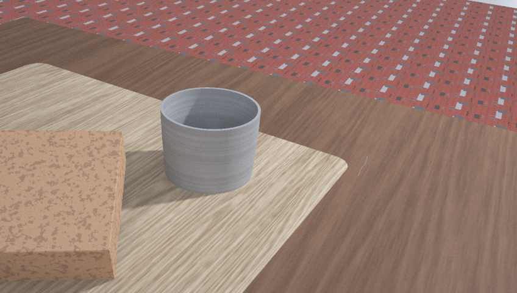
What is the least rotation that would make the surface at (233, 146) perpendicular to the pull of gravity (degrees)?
87
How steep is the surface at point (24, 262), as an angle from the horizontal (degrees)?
72
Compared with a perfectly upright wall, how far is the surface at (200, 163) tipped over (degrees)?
3
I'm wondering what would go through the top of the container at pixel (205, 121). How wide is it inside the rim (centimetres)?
7.3
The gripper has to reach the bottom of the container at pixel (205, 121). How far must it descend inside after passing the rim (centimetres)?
5.5
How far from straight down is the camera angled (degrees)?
61
